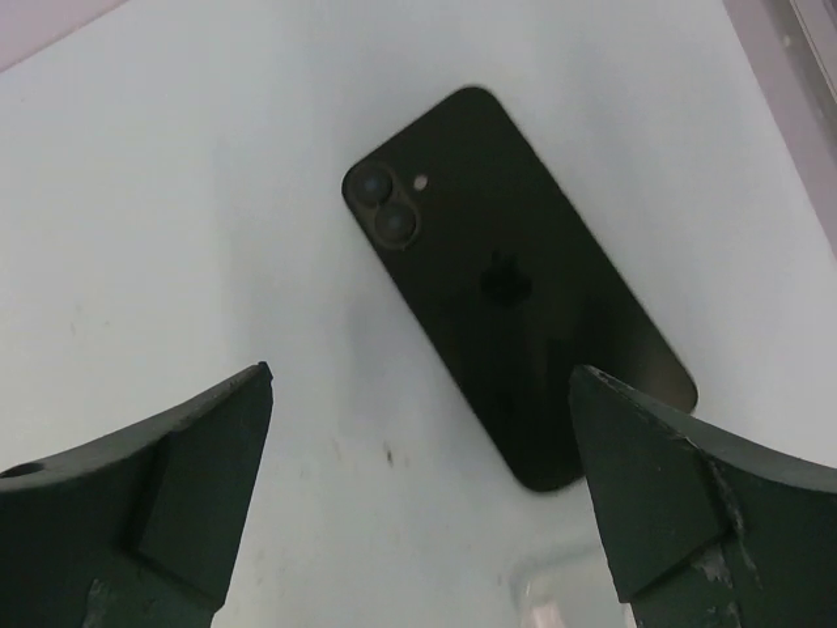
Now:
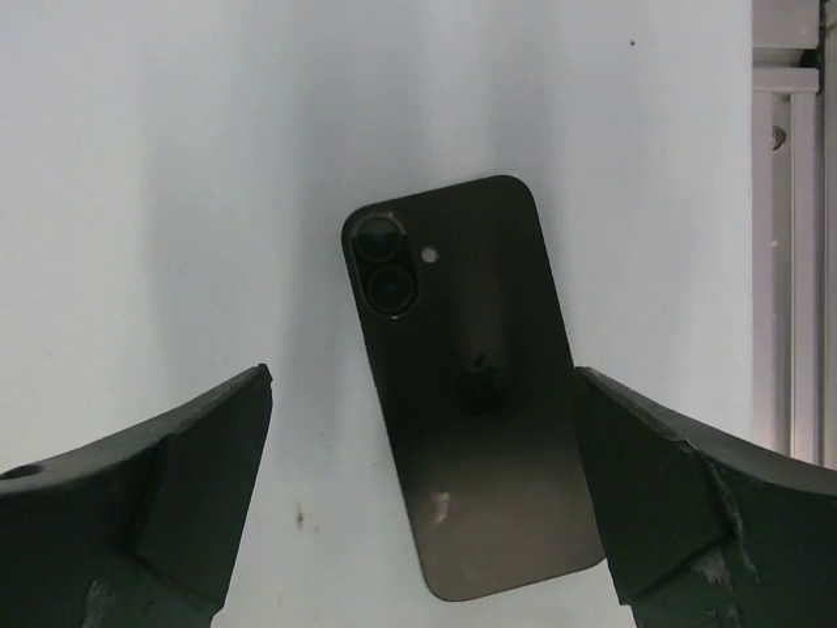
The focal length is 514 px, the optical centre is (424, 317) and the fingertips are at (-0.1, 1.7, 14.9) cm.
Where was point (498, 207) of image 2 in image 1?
[466, 116]
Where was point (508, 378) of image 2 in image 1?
[528, 263]
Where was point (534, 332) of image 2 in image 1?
[538, 214]
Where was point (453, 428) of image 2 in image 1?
[493, 329]
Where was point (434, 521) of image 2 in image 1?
[506, 421]
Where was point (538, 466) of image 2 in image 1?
[589, 339]
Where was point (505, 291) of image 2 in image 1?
[497, 186]
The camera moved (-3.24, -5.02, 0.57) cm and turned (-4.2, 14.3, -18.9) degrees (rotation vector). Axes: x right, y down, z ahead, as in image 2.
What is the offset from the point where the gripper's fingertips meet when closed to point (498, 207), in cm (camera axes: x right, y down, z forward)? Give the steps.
Same point in image 1: (466, 116)
Lens distortion: small
Corrected for the turn = (466, 116) rotated by (4.2, -14.3, 18.9) degrees = (410, 77)
Shift in y = 77 - 207 = -130 px
Pixels from centre = 77 - 317 = -240 px
Depth = (focal length * move down - pixels from centre * move ahead) / shift = (514 * (-5.02) - (-240) * 0.57) / (-130) = (-2580.28 - (-136.8)) / (-130) = -2443.48 / (-130) = 18.8 cm
Right of the camera = (x - centre x) * depth / focal length = (498 - 424) * 18.8 / 514 = 2.7 cm
Down from the camera = (y - centre y) * depth / focal length = (207 - 317) * 18.8 / 514 = -4.0 cm
From the fingertips = (right, down, depth) - fingertips = (2.7, -4.0, 18.8) - (-0.1, 1.7, 14.9) = (2.8, -5.7, 3.9) cm
Between the fingers? no
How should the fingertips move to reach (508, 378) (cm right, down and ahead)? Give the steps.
Same point in image 1: (528, 263)
Lens distortion: small
Corrected for the turn = (528, 263) rotated by (4.2, -14.3, 18.9) degrees = (419, 242)
Shift in y = 242 - 378 = -136 px
Pixels from centre = 242 - 317 = -75 px
Depth = (focal length * move down - pixels from centre * move ahead) / shift = (514 * (-5.02) - (-75) * 0.57) / (-136) = (-2580.28 - (-42.75)) / (-136) = -2537.53 / (-136) = 18.7 cm
Right of the camera = (x - centre x) * depth / focal length = (508 - 424) * 18.7 / 514 = 3.1 cm
Down from the camera = (y - centre y) * depth / focal length = (378 - 317) * 18.7 / 514 = 2.2 cm
From the fingertips = (right, down, depth) - fingertips = (3.1, 2.2, 18.7) - (-0.1, 1.7, 14.9) = (3.2, 0.5, 3.8) cm
Between the fingers? no
